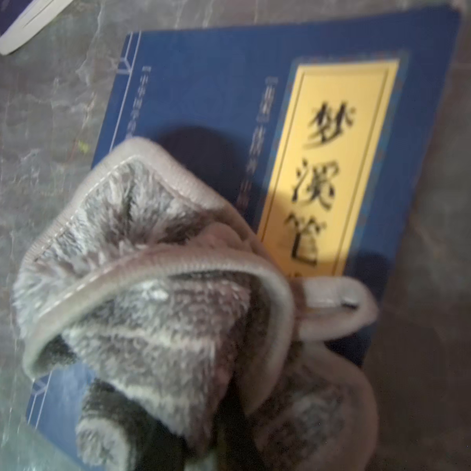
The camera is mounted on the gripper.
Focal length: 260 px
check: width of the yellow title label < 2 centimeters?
No
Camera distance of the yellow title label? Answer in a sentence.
The depth is 8.9 centimeters.
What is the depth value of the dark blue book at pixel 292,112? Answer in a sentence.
I'd estimate 9.7 centimeters.
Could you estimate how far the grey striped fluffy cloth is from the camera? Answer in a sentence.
I'd estimate 6.6 centimeters.
